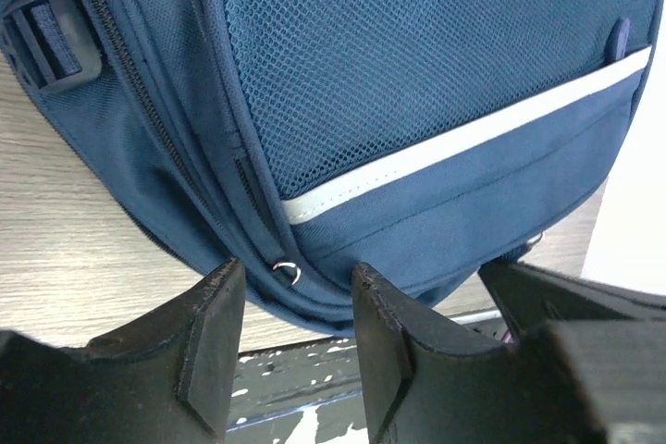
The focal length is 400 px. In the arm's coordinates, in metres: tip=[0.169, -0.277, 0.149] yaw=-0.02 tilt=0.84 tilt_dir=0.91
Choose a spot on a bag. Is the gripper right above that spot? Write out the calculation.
Bag: at (315, 136)
Spot straight below the gripper: (296, 272)
Error right in the picture ≈ 0.001 m
Error up in the picture ≈ 0.050 m
Picture right, in the arm's axes = (cos(yaw), sin(yaw)) = (cos(-0.02), sin(-0.02)) = (1.000, -0.020)
Picture up, in the arm's axes = (-sin(yaw), cos(yaw)) = (0.020, 1.000)
Move = error right · picture right + error up · picture up = 0.001 · (1.000, -0.020) + 0.050 · (0.020, 1.000) = (0.002, 0.050) m
New position = tip + move = (0.169, -0.277) + (0.002, 0.050) = (0.171, -0.227) m
Distance to move = √(0.002² + 0.050²) = 0.050 m
Lined up (within 0.02 m)? 0.050 ≥ 0.02, so no
